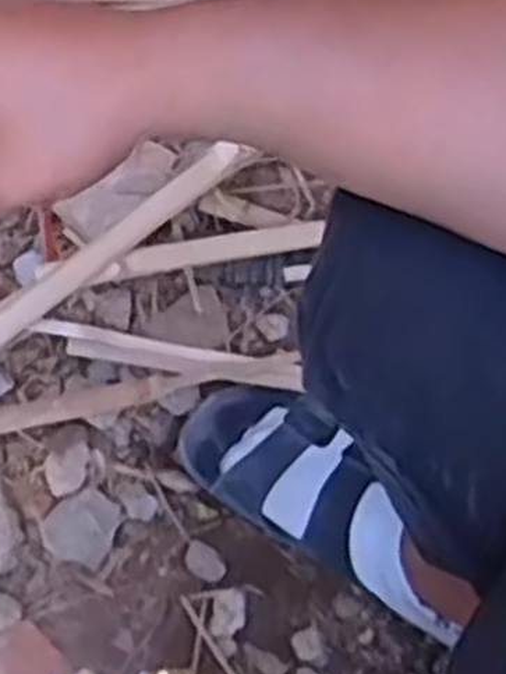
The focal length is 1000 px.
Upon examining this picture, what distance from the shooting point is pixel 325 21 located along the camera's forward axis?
367 millimetres

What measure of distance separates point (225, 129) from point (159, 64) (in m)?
0.035

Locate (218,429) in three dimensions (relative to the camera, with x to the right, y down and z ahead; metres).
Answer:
(-0.028, 0.068, 0.779)

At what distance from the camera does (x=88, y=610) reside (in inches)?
29.37

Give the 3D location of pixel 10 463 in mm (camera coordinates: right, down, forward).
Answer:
(-184, 96, 762)

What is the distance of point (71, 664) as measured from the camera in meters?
0.728

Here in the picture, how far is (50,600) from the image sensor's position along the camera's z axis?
74.7cm

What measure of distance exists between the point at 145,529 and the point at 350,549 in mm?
152

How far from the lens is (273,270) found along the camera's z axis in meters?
0.828

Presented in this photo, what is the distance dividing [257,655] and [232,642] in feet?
0.063

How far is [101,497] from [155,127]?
1.469ft

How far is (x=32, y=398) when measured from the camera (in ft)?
2.570

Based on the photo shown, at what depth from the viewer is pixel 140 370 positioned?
805 millimetres

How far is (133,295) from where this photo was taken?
0.817 metres

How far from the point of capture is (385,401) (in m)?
0.450

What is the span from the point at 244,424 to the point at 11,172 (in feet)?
1.416

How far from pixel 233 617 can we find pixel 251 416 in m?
0.144

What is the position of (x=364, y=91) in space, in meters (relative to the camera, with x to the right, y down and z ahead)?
(0.040, -0.089, 0.363)
